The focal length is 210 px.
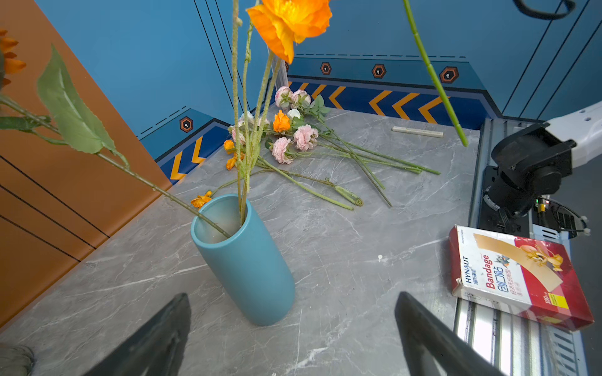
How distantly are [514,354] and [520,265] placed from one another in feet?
0.370

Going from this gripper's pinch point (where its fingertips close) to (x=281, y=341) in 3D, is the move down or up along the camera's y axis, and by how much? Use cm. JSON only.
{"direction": "down", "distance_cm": 18.3}

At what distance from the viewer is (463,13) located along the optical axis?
1.675 feet

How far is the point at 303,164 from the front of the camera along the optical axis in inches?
23.84

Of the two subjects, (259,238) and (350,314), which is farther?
(350,314)

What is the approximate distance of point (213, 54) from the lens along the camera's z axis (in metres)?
0.670

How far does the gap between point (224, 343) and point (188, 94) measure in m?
0.613

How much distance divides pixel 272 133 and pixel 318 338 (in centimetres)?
54.2

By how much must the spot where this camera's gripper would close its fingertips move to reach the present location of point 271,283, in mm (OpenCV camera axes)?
(-28, 75, 191)

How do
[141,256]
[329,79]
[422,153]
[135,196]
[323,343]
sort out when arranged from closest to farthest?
1. [323,343]
2. [141,256]
3. [422,153]
4. [135,196]
5. [329,79]

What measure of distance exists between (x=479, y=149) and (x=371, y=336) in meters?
0.515

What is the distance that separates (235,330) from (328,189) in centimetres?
33.6

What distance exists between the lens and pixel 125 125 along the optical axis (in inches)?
20.99

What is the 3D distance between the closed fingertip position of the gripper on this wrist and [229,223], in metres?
0.202

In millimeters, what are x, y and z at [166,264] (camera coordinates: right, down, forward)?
(-278, 165, 462)

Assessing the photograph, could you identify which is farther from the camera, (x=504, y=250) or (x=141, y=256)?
(x=141, y=256)

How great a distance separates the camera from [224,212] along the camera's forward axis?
269 millimetres

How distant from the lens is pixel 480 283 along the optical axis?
0.303m

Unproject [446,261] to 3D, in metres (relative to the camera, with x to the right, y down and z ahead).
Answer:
(0.271, 0.129, 0.372)

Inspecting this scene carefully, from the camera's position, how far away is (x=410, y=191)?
0.486m

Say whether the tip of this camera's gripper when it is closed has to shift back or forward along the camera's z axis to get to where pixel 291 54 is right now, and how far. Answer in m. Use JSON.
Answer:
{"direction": "forward", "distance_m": 0.059}

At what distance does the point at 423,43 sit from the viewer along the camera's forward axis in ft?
1.931

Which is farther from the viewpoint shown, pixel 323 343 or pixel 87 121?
pixel 323 343

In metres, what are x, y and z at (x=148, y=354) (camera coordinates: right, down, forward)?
(-0.046, 0.051, 0.067)

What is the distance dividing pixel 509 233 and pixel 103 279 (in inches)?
31.95

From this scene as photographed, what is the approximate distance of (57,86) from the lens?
18.2 centimetres

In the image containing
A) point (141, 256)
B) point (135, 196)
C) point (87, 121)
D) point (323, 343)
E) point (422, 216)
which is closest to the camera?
point (87, 121)
